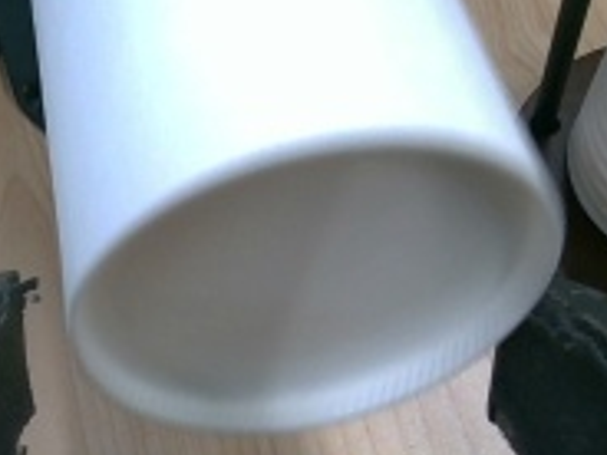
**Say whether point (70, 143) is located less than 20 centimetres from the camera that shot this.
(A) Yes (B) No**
(A)

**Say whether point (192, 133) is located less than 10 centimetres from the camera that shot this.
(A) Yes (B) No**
(A)

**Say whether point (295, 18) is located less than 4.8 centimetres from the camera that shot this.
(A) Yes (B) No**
(B)

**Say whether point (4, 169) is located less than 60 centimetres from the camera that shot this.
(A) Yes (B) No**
(A)

